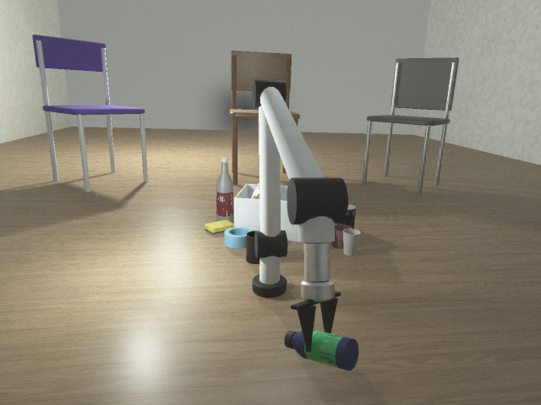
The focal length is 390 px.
### Please estimate how far the surface at <45, 38> lies from the bottle seen at <224, 194>. I need it in m. No need to be exact.
1.5 m

### Give me the depth of the bottle seen at <224, 194>. I need it in m. No need to be exact.
1.7 m

### What's the distance to the surface at <199, 205> from the camera position, in m? No need to be exact.
2.1 m

### From this vantage point, how far off is the surface at <207, 229>, in m? No need to be exact.
1.7 m

